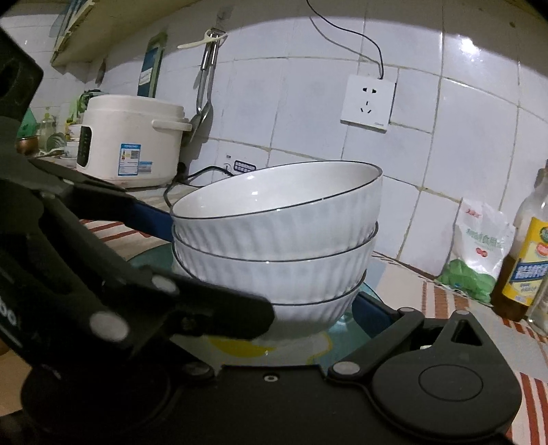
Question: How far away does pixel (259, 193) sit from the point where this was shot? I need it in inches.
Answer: 7.0

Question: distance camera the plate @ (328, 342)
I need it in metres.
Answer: 0.167

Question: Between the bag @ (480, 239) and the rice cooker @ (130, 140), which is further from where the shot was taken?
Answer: rice cooker

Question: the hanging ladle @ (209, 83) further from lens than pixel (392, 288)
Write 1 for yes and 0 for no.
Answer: 1

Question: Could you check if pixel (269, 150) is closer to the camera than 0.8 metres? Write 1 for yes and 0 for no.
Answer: 1

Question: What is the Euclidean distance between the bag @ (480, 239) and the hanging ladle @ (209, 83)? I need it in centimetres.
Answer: 67.1

